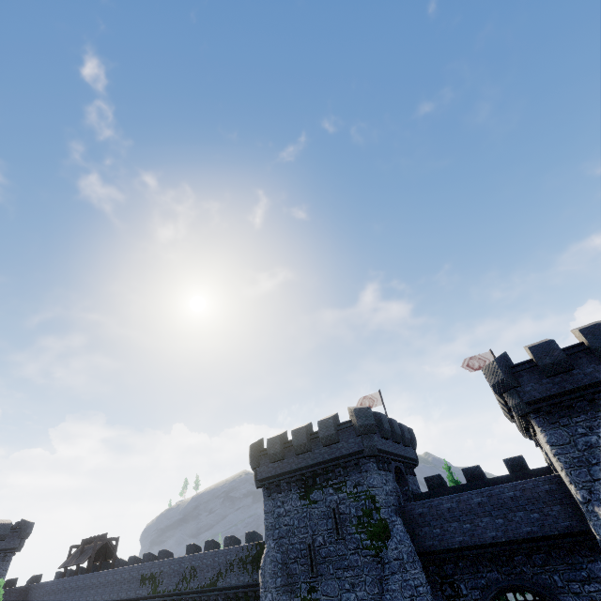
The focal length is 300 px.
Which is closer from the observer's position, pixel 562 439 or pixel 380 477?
pixel 562 439

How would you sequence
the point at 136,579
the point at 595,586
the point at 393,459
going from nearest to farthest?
the point at 595,586 → the point at 393,459 → the point at 136,579

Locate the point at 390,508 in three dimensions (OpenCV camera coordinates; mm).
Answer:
(5894, 13671, 19750)

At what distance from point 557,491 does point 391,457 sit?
381 inches

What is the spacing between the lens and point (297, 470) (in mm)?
22953

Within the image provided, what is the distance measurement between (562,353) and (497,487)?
9099mm

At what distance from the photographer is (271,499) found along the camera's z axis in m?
23.5

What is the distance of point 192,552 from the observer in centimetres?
3338

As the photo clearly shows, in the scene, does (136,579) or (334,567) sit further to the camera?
(136,579)

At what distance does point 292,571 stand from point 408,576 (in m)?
7.95

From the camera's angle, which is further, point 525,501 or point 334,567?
point 334,567

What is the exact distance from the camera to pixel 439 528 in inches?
754

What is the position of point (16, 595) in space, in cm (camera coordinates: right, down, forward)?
(-3719, 3867, 3934)

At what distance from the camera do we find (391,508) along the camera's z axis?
1988 centimetres

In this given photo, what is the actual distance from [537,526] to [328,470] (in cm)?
1239

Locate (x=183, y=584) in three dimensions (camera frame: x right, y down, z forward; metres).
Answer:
(-10.67, 25.94, 27.44)

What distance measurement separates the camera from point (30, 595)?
129 ft

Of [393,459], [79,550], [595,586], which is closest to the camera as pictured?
[595,586]

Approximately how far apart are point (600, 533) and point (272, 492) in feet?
63.4

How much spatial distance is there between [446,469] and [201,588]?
2473 centimetres

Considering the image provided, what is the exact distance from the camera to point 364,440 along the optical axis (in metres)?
21.0

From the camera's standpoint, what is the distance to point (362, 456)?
2075 centimetres

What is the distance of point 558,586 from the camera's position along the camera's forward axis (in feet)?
51.8
